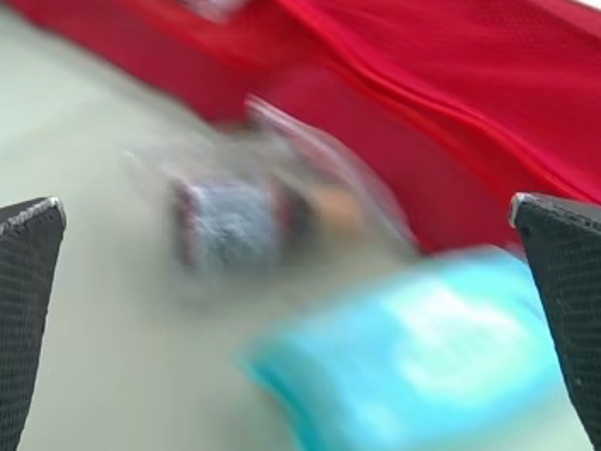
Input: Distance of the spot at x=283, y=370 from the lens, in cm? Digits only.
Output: 20
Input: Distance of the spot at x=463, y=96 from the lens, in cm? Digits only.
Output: 29
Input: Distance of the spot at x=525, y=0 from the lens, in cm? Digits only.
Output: 32
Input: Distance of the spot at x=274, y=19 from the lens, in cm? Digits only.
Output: 30
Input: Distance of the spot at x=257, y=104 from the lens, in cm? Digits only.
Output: 28
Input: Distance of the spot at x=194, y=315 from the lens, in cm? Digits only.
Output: 23
